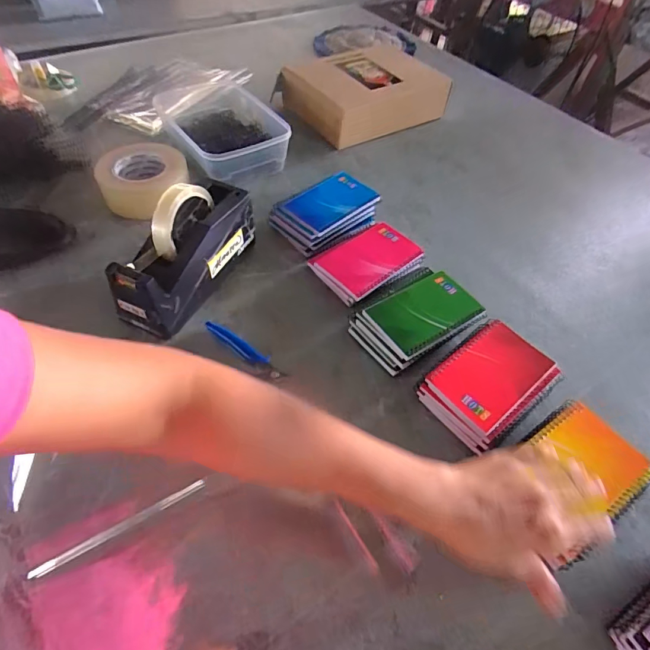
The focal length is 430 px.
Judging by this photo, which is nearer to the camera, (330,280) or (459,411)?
(459,411)

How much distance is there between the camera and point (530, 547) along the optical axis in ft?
0.952

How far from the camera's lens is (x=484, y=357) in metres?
0.474

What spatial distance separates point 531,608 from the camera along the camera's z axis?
36.4 cm

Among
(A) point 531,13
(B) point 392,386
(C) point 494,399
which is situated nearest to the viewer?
(C) point 494,399

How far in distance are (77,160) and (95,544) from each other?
2.078 ft

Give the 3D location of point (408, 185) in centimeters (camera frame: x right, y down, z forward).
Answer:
(13.9, -23.3, 71.5)

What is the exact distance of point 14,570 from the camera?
36.7 cm

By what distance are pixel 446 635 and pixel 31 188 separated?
0.854 metres

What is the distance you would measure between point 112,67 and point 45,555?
1140 millimetres

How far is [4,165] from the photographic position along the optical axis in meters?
0.726

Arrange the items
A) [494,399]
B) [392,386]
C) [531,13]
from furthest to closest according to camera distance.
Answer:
[531,13] > [392,386] > [494,399]

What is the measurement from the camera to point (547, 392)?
491 mm

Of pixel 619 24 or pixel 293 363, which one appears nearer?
pixel 293 363

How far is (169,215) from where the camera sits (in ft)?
1.634

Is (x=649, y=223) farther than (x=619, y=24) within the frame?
No

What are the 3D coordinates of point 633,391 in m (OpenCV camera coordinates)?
(0.370, 0.079, 0.513)

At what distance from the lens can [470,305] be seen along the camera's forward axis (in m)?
0.534

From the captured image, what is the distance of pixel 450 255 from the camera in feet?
2.122

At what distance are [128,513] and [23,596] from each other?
0.095 metres

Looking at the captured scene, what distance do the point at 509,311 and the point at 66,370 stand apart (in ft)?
1.771

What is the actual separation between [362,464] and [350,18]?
1367 mm

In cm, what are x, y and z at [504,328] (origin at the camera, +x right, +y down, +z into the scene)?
(21.1, 0.5, 50.4)
